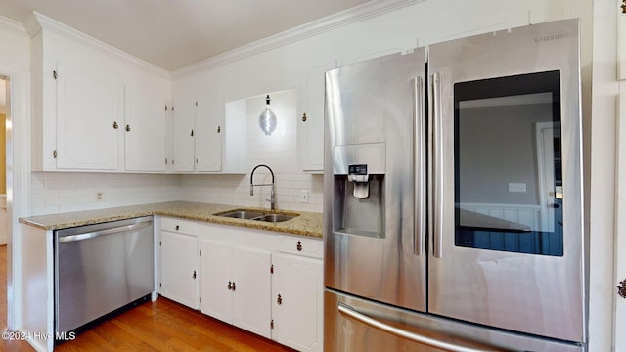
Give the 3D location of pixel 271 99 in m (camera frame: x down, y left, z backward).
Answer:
(-0.79, 0.43, -2.58)

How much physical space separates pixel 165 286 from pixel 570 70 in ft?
9.99

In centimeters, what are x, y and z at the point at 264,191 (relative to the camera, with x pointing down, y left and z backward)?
(16, 50, -260)

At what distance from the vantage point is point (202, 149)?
2.66 metres

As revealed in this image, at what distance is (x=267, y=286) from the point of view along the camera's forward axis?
1768mm

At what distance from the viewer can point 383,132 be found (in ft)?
3.59

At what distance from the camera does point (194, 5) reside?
1745mm

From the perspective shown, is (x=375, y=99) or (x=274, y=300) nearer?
(x=375, y=99)

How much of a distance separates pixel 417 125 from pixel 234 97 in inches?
75.9

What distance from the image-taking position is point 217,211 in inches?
94.3

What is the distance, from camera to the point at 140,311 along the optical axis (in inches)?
88.0

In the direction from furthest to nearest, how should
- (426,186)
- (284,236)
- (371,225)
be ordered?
(284,236)
(371,225)
(426,186)

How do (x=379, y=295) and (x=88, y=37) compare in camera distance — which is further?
(x=88, y=37)

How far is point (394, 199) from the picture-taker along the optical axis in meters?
1.06

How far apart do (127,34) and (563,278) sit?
3.13 meters

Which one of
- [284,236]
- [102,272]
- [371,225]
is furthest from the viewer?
[102,272]

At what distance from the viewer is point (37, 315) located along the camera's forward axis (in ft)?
5.91

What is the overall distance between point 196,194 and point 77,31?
1845mm

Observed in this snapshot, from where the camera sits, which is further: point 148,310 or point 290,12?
point 148,310

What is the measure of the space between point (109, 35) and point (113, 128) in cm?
80

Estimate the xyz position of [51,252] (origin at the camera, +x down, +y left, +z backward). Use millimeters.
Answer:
(529, 1802, -1735)

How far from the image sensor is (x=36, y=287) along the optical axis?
5.96 ft

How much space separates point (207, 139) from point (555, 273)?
2.70 metres
